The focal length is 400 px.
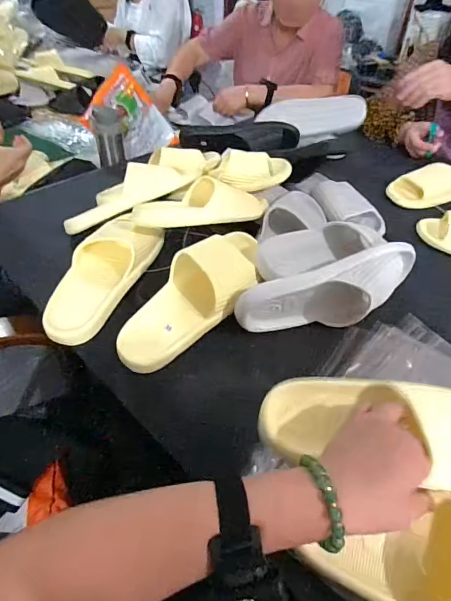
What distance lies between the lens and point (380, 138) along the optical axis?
1.057 m

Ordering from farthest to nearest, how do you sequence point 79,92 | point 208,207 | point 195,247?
point 79,92 > point 208,207 > point 195,247

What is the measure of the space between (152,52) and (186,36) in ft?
0.598

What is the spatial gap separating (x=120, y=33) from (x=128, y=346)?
1853 mm

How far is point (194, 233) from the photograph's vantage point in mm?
670

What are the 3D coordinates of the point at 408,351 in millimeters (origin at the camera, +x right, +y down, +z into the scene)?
(242, 67, 524)

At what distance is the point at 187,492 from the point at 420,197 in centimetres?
75.4

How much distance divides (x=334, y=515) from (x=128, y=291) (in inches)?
16.45

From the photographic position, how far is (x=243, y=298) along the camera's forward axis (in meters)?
0.514

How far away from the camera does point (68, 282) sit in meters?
0.576

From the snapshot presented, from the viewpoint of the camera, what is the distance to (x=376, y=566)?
1.135ft

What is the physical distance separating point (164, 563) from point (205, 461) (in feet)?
0.805

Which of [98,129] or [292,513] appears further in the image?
[98,129]

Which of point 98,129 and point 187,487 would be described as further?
point 98,129

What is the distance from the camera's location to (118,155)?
0.978m

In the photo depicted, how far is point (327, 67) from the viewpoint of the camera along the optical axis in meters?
1.211

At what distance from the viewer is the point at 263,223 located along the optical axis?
2.148 ft

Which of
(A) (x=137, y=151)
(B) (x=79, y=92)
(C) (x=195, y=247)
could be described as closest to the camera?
(C) (x=195, y=247)

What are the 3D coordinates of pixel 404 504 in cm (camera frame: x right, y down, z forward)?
(14.1, 16.1, 31.7)

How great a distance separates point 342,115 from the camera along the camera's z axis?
94.4cm

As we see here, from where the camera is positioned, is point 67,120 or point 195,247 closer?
point 195,247

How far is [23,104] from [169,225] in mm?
1169

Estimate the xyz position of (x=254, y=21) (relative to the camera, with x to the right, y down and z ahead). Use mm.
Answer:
(99, -947, 1327)
